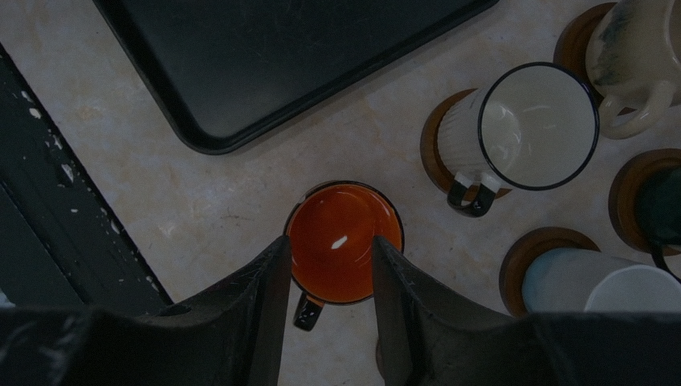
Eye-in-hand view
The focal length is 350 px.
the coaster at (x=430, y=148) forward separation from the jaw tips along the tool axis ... 0.167 meters.
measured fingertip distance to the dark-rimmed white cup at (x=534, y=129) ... 0.254 meters.
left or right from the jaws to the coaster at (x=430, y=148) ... Right.
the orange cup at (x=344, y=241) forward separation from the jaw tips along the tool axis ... 0.098 meters.
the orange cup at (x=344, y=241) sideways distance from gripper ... 0.007 meters right.
